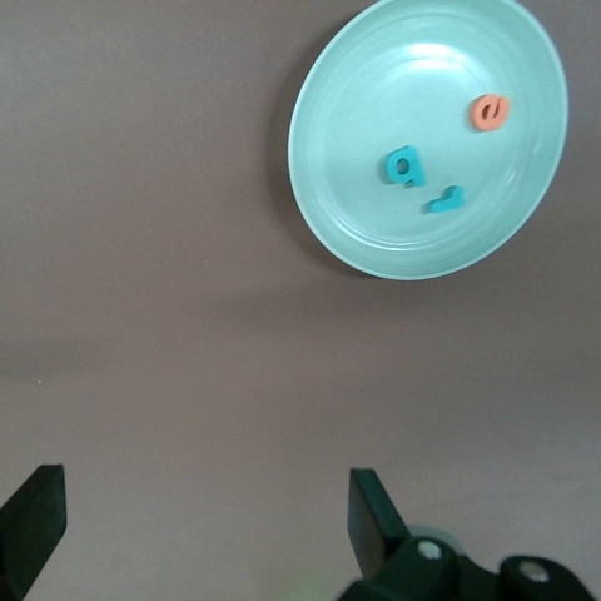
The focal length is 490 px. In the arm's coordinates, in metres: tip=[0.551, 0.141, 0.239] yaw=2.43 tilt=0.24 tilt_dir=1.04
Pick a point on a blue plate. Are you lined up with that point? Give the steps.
Blue plate: at (397, 82)
Where the gripper would land: (213, 272)
Gap right in the picture ≈ 0.135 m
Gap up in the picture ≈ 0.140 m
Picture right, in the arm's axes = (cos(yaw), sin(yaw)) = (cos(2.43), sin(2.43)) = (-0.757, 0.653)
Picture up, in the arm's axes = (-sin(yaw), cos(yaw)) = (-0.653, -0.757)
Move = gap right * picture right + gap up * picture up = 0.135 * (-0.757, 0.653) + 0.140 * (-0.653, -0.757) = (-0.194, -0.018) m
Target = tip + move = (0.551, 0.141) + (-0.194, -0.018) = (0.357, 0.123) m
Distance to move = sqrt((-0.194)^2 + (-0.018)^2) = 0.195 m
Lined up (within 0.02 m)? 0.195 >= 0.02, so no
